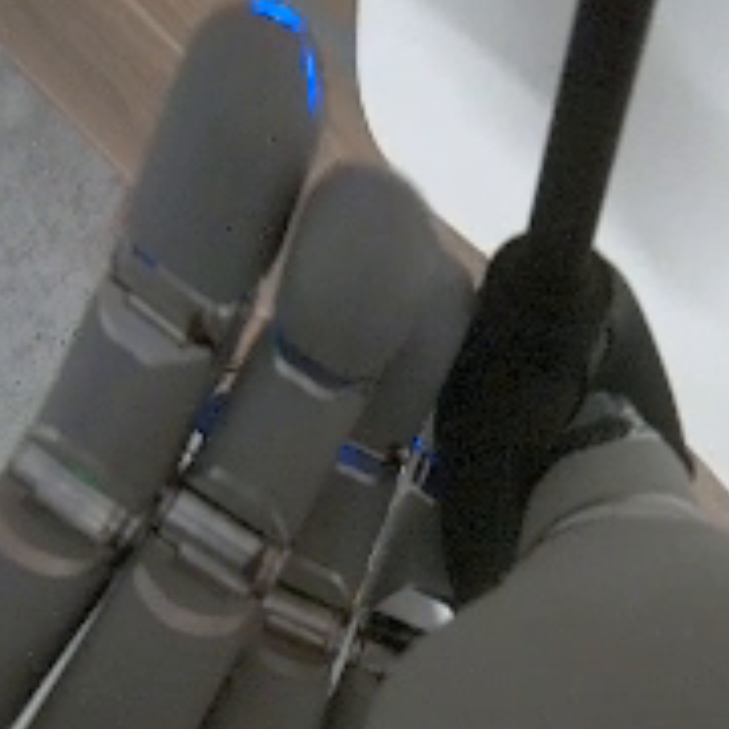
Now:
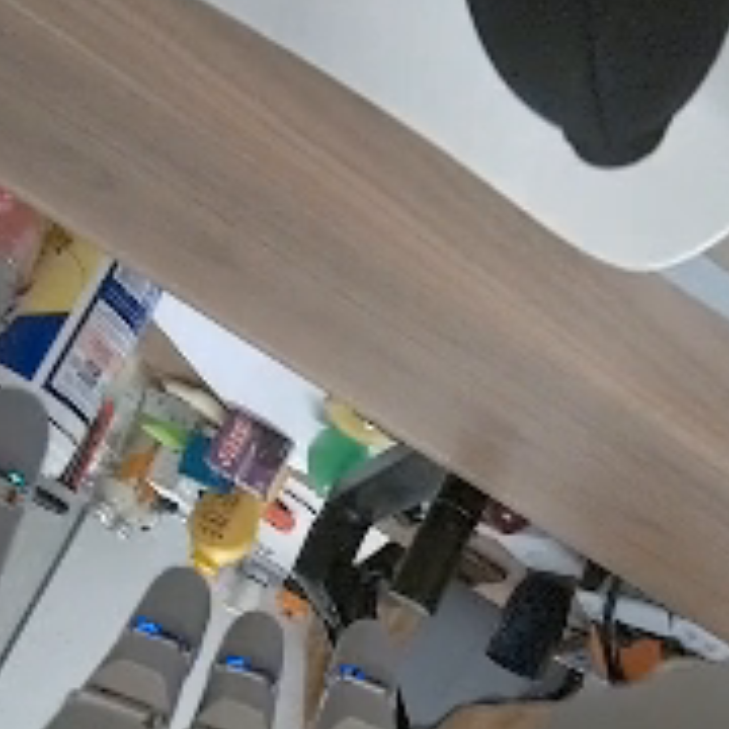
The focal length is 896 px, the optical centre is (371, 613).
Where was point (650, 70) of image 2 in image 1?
moved
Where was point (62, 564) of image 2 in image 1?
hidden
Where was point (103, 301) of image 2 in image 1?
hidden
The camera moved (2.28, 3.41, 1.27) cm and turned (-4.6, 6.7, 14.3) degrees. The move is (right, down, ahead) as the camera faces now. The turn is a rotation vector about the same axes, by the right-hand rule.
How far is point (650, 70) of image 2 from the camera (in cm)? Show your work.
In image 1: it moved, so can't triangulate
Depth ≈ 15.5 cm
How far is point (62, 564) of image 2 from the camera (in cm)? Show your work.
In image 1: hidden, so can't triangulate
Depth ≈ 224.6 cm
